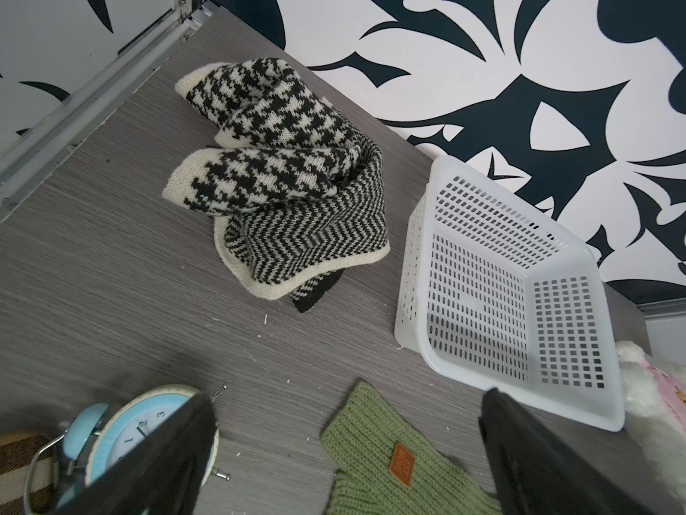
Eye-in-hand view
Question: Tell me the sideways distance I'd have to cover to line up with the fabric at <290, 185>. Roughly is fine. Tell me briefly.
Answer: Best guess: 0.04 m left.

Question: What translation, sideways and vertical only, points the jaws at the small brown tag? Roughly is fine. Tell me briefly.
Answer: 0.07 m right and 0.27 m down should do it.

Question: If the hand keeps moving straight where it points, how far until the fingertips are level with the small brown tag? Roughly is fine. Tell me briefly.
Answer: Approximately 0.13 m.

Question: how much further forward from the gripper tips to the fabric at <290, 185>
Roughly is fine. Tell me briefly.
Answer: The fabric at <290, 185>: 0.18 m.

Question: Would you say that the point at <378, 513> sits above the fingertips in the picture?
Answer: No.

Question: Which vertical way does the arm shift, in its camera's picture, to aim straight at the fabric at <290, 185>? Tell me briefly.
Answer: Should be up.

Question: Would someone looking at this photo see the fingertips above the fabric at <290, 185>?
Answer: No.

